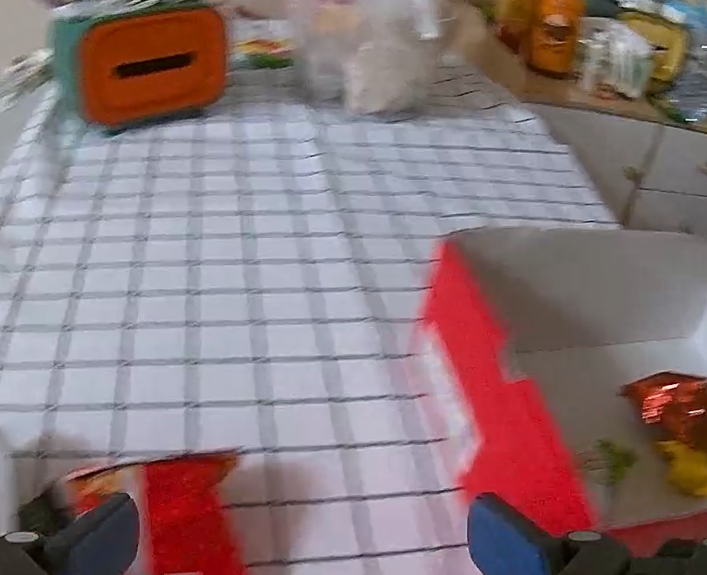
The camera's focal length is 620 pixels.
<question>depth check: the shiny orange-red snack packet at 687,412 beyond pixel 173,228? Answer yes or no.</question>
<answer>no</answer>
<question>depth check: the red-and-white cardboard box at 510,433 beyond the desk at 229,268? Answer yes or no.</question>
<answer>no</answer>
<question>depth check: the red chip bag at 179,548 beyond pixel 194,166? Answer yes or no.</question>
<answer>no</answer>
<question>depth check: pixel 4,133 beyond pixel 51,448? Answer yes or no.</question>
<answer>yes</answer>
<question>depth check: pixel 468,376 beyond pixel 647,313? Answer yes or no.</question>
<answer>no</answer>
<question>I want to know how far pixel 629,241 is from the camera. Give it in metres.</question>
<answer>Pixel 629,241 sits about 0.425 m away.</answer>
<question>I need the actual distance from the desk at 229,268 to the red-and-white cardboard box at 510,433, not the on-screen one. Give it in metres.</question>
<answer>Estimated: 0.288 m.</answer>
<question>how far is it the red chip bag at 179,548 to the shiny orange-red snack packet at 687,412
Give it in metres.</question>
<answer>The distance is about 0.342 m.</answer>
